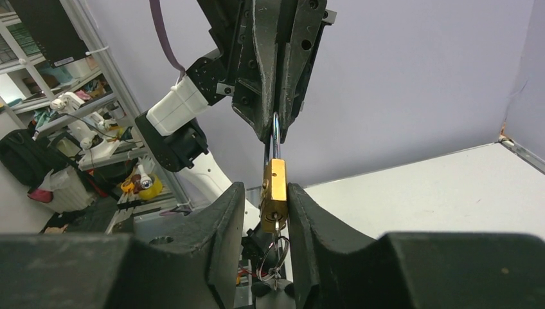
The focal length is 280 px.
### What distance separates point 252,92 from the camera?
Options: 11.5 centimetres | 22.8 centimetres | 44.9 centimetres | 5.8 centimetres
22.8 centimetres

### Is the distance from the camera to the key at pixel 277,226 smaller than the distance from the camera to the shackle at pixel 276,131?
Options: No | Yes
Yes

### Note to self: check how much farther point 382,229 is from the camera than point 246,120.
Options: 11.2 centimetres | 23.0 centimetres | 47.5 centimetres
47.5 centimetres

### Straight-line distance, the key at pixel 277,226 to the shackle at pixel 276,131?
Options: 6.5 centimetres | 14.8 centimetres | 9.8 centimetres | 22.5 centimetres
6.5 centimetres

